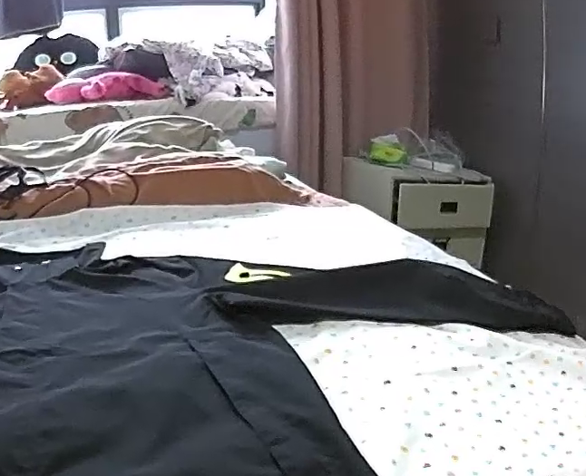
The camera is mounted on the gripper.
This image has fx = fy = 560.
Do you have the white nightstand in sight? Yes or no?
yes
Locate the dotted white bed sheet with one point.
<483, 394>
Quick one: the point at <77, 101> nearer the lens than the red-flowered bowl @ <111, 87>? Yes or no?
The camera can't see the red-flowered bowl from here.
